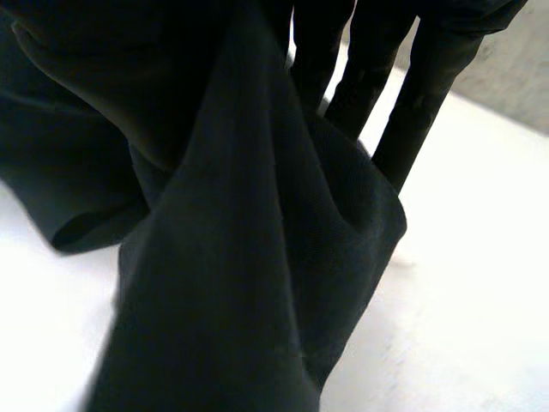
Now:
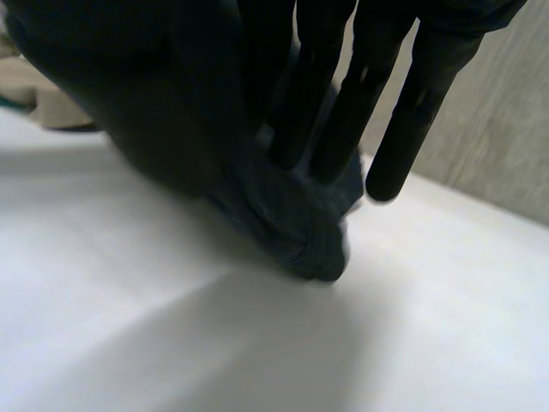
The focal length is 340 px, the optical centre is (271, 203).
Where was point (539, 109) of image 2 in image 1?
out of view
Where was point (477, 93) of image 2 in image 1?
out of view
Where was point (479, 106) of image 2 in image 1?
out of view
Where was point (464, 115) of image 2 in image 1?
out of view
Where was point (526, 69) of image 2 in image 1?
out of view
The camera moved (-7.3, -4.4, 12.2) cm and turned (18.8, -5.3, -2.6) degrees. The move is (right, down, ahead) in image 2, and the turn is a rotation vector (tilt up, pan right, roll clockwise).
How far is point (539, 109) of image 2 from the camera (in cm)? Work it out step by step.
In image 1: out of view, so can't triangulate
Depth ~ 47.3 cm
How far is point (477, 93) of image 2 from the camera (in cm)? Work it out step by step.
In image 1: out of view, so can't triangulate
Depth ~ 51.7 cm
